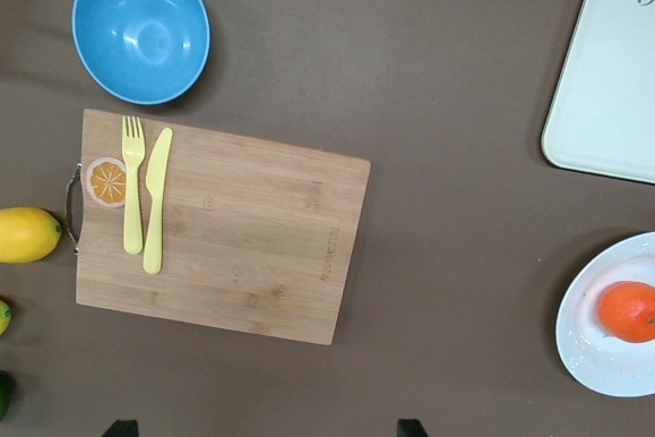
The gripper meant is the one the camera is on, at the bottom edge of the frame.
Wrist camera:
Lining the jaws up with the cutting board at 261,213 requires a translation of 31 mm left and 89 mm up.
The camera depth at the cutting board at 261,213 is 518 mm.
